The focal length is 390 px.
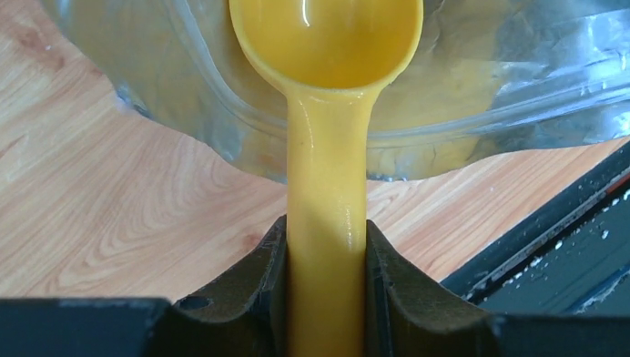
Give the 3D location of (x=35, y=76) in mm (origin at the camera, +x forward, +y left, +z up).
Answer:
(232, 161, 59)

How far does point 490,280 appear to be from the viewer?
0.311m

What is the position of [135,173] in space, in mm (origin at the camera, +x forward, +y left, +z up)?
(252, 113, 3)

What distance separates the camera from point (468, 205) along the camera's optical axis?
0.290m

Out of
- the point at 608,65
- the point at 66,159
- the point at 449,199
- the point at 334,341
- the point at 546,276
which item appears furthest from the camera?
the point at 546,276

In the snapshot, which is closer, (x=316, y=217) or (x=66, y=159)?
(x=316, y=217)

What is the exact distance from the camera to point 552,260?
0.314 meters

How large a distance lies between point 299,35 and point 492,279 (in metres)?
0.261

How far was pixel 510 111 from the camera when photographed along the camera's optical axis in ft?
0.602

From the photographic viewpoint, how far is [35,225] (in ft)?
0.818

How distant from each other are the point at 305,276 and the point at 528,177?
0.248 metres

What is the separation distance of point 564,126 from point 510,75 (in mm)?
40

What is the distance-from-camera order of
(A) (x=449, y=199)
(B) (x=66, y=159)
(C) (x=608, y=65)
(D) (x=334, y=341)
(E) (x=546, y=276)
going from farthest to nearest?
(E) (x=546, y=276) → (A) (x=449, y=199) → (B) (x=66, y=159) → (C) (x=608, y=65) → (D) (x=334, y=341)

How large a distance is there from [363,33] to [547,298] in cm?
29.5

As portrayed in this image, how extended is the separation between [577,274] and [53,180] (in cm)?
39.6

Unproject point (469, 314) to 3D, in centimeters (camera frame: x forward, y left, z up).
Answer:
(7.0, -2.8, -2.5)

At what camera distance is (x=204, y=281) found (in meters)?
0.273

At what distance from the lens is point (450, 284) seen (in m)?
0.306

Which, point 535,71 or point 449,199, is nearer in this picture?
point 535,71

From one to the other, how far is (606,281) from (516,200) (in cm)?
12.2

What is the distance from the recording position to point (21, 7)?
0.224 meters

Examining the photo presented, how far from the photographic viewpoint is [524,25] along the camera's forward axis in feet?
0.557

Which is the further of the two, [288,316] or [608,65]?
[608,65]
